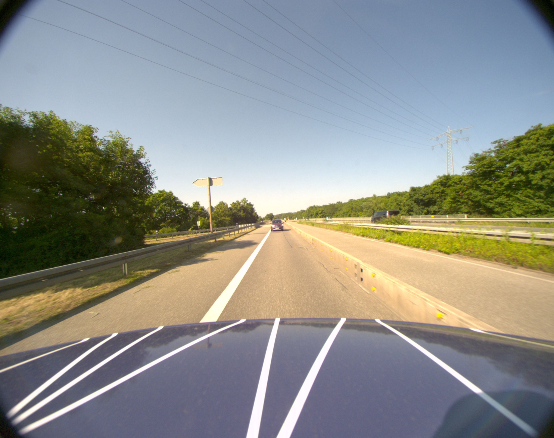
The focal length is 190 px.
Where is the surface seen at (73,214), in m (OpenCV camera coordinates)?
(-8.99, -0.29, 8.54)

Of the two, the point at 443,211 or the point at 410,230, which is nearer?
the point at 410,230

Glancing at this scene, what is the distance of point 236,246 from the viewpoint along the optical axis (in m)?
12.6

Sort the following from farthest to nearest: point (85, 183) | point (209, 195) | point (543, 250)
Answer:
point (209, 195) > point (85, 183) > point (543, 250)

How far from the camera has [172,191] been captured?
40.9m

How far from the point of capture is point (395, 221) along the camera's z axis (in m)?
14.4

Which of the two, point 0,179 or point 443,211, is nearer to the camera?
point 0,179

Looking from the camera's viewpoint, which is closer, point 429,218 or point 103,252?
point 103,252

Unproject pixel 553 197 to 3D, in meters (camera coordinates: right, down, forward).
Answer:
(24.78, -2.10, 17.52)

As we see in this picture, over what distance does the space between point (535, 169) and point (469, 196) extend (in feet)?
37.6

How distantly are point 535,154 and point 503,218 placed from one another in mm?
6874

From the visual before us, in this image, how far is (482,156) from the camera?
22.2 metres

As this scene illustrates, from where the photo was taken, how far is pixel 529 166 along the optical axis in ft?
59.2

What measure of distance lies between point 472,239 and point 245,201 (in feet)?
183

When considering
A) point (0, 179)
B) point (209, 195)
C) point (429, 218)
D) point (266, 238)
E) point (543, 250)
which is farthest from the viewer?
point (429, 218)

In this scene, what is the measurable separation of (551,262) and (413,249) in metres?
4.08

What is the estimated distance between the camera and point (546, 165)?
17763 millimetres

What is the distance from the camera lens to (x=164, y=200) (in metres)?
38.5

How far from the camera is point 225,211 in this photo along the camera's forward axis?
49.3 metres

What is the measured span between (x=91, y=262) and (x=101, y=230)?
1.70 m

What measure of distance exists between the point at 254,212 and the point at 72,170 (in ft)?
197

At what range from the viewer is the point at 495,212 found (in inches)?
996

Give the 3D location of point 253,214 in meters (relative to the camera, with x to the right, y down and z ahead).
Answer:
(-8.88, -2.51, 69.44)
